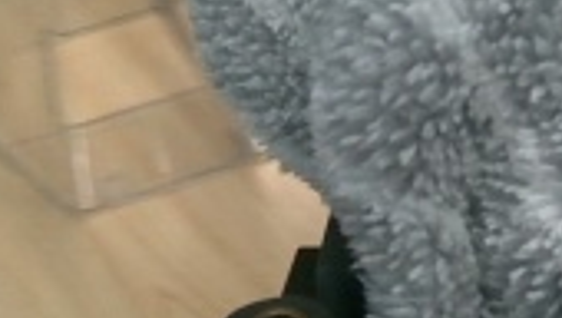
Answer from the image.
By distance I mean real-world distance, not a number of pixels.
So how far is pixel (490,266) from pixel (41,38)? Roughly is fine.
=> Taking depth into account, pixel (490,266) and pixel (41,38) are 35 centimetres apart.
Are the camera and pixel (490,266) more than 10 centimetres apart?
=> no
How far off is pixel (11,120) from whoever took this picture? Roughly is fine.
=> From the viewpoint of this photo, pixel (11,120) is 37 centimetres away.
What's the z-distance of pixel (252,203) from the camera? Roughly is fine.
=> From where the picture was taken, pixel (252,203) is about 32 centimetres away.
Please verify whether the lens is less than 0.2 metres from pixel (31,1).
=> no
